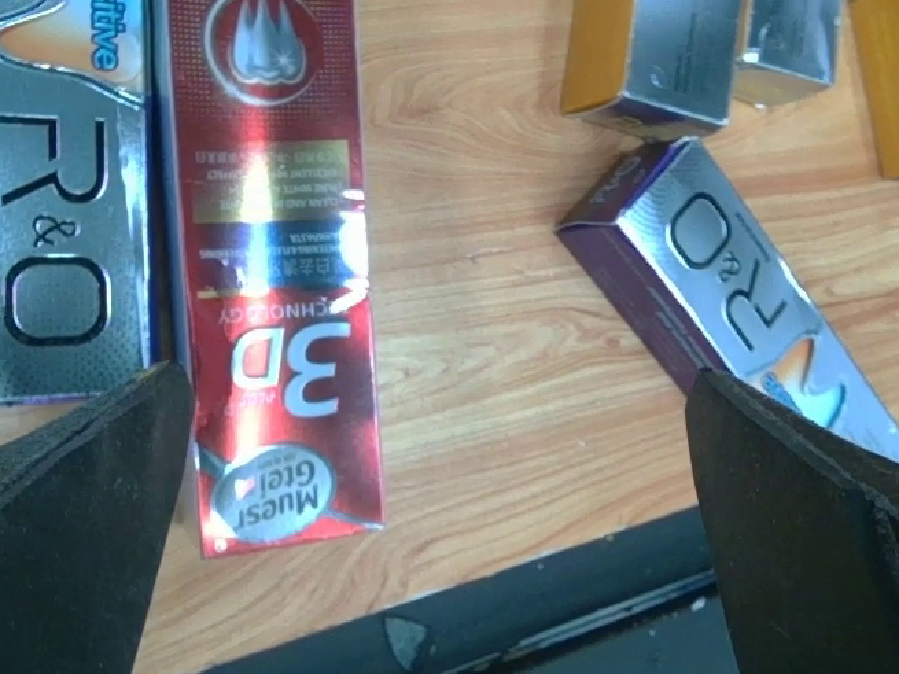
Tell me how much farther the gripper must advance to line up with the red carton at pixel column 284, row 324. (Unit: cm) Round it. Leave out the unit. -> 8
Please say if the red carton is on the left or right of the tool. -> left
